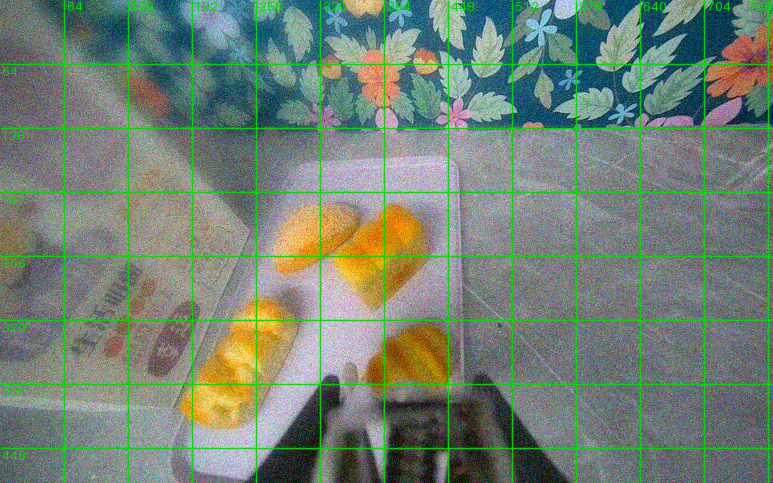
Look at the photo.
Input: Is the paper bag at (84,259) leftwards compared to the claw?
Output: Yes.
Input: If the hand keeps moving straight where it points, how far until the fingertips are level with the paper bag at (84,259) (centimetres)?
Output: ~11.6 cm.
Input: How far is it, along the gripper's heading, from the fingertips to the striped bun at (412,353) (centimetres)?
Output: ~9.9 cm.
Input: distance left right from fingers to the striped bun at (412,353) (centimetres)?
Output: Right 0.9 cm.
